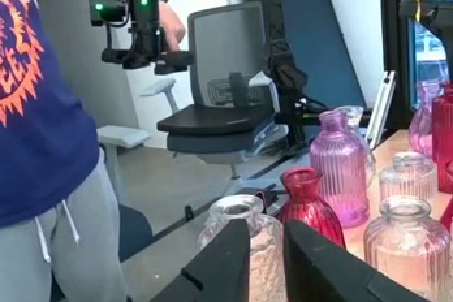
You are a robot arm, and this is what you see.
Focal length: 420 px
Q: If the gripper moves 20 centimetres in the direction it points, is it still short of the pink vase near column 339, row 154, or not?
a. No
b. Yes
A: b.
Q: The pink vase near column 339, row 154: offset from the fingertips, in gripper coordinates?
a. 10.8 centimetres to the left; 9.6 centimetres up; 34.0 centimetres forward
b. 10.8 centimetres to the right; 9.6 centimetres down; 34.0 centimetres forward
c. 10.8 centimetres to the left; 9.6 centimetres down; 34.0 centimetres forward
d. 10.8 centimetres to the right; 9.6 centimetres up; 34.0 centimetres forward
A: b.
